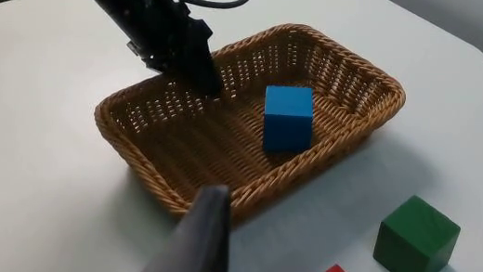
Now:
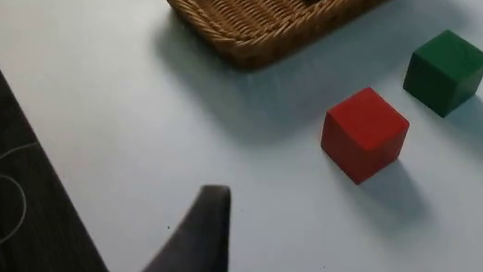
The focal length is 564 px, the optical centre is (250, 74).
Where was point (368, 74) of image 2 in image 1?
[336, 240]
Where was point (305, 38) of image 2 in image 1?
[269, 200]
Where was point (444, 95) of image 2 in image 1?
[416, 269]
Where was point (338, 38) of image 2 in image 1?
[304, 198]
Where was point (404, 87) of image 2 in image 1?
[374, 257]
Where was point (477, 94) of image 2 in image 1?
[450, 263]
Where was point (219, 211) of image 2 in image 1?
on the gripper
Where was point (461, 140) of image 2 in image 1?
out of view
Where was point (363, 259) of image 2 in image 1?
out of view
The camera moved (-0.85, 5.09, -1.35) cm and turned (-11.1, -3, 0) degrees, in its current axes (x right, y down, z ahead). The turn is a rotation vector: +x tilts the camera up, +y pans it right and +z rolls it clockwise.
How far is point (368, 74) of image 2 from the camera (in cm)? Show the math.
Same point in image 1: (336, 240)
Lens distortion: small
Corrected for the turn = (336, 240) rotated by (11.1, 3, 0) degrees = (363, 127)
Disparity in y = 127 − 74 = 53 px
Pixels from centre = 127 − 74 = 53 px
Depth = (focal length × move down − pixels from centre × move ahead) / disparity = (564 × 5.09 − 53 × (-1.35)) / 53 = (2870.76 − (-71.55)) / 53 = 2942.31 / 53 = 55.5 cm
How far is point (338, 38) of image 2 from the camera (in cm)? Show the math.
Same point in image 1: (304, 198)
Lens distortion: small
Corrected for the turn = (304, 198) rotated by (11.1, 3, 0) degrees = (332, 87)
Disparity in y = 87 − 38 = 49 px
Pixels from centre = 87 − 74 = 13 px
Depth = (focal length × move down − pixels from centre × move ahead) / disparity = (564 × 5.09 − 13 × (-1.35)) / 49 = (2870.76 − (-17.55)) / 49 = 2888.31 / 49 = 58.9 cm
